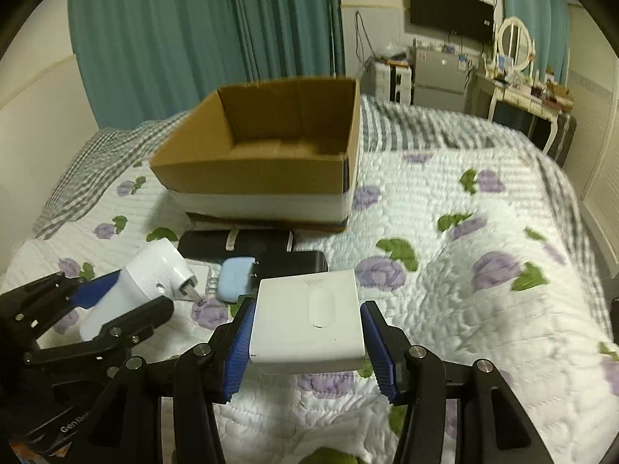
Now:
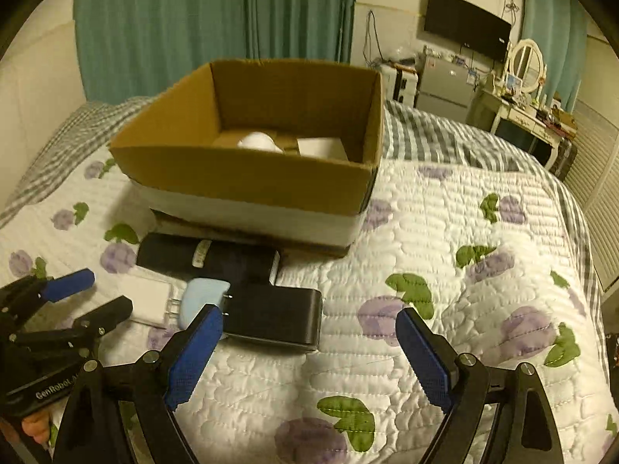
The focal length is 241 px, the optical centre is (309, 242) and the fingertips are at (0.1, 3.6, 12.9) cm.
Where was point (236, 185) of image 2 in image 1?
[252, 184]
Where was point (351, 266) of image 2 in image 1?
[348, 237]
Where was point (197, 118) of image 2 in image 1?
[213, 136]
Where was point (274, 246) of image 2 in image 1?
[288, 228]
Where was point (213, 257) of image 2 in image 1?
[241, 241]
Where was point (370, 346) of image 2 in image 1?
[366, 293]
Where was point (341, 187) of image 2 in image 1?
[328, 174]
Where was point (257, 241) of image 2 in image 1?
[273, 226]
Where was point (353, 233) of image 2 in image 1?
[344, 210]
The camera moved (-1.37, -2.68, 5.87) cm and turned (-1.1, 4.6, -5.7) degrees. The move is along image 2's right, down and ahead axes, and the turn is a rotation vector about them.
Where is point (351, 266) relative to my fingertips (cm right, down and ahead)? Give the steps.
Match in image 1: (348, 237)
Lens distortion: small
Corrected for the turn = (348, 237) rotated by (1.1, -4.6, 5.7) degrees = (329, 235)
Shift in y = 235 - 266 = -31 px
Pixels from centre = 235 - 242 = -7 px
Depth = (focal length * move down - pixels from centre * move ahead) / shift = (241 * (-2.68) - (-7) * 5.87) / (-31) = (-645.88 - (-41.09)) / (-31) = -604.79 / (-31) = 19.5 cm
Right of the camera = (x - centre x) * depth / focal length = (351 - 309) * 19.5 / 241 = 3.4 cm
Down from the camera = (y - centre y) * depth / focal length = (266 - 242) * 19.5 / 241 = 1.9 cm
Offset = (right, down, depth) - fingertips = (3.4, 1.9, 19.5) - (0.1, 3.6, 12.9) = (3.3, -1.7, 6.6) cm
Between the fingers? no
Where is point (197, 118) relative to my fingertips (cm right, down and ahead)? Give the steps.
Match in image 1: (213, 136)
Lens distortion: too large to triangulate
Depth ≈ 25.1 cm
Right of the camera ≈ -14.1 cm
Down from the camera ≈ -15.6 cm
Offset = (right, down, depth) - fingertips = (-14.1, -15.6, 25.1) - (0.1, 3.6, 12.9) = (-14.2, -19.2, 12.2) cm
Between the fingers? no
